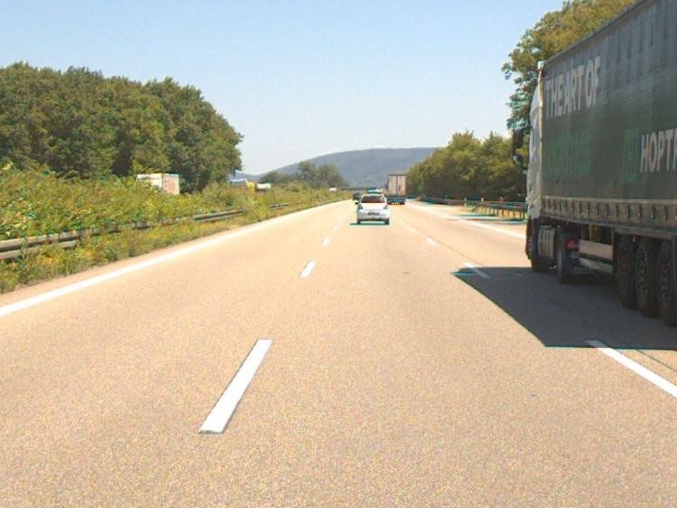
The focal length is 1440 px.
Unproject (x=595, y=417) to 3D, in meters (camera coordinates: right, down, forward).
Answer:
(1.79, 1.08, 10.06)

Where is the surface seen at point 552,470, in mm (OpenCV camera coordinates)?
(1199, 1158, 8099)

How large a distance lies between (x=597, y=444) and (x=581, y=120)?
49.3 feet

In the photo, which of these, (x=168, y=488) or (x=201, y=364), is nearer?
(x=168, y=488)

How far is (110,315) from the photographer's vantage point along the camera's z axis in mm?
18710

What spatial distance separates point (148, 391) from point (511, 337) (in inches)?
219

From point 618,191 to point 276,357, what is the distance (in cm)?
791

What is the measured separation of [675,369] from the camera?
42.0ft

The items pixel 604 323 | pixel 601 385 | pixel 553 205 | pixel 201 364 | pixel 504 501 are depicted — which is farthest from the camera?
pixel 553 205

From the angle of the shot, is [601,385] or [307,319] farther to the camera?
[307,319]

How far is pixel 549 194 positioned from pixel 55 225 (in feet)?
31.8

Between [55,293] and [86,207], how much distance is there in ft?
32.5

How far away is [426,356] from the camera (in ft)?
45.7

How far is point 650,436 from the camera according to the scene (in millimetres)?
9312

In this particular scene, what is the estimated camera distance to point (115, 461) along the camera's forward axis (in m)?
8.57

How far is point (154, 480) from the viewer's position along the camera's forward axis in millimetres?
7926

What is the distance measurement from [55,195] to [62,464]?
72.4 ft

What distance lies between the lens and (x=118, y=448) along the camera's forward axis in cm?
896

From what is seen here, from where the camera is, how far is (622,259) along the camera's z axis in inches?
798

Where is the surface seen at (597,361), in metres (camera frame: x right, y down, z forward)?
(2.42, 0.96, 13.45)

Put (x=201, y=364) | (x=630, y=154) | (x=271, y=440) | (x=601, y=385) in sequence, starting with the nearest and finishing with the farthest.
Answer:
(x=271, y=440)
(x=601, y=385)
(x=201, y=364)
(x=630, y=154)

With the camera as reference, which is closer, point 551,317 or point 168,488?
point 168,488

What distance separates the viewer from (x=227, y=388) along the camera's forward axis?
38.1ft
